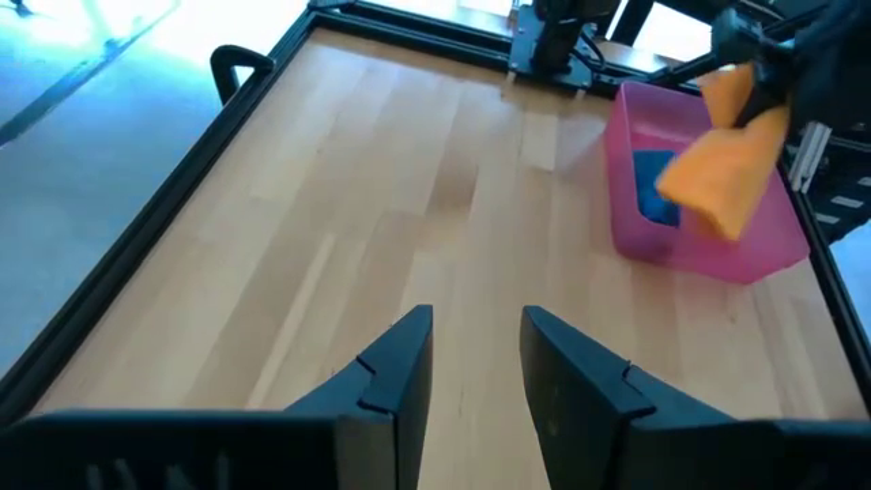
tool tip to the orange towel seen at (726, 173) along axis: 32 cm
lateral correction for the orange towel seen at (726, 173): 26 cm to the right
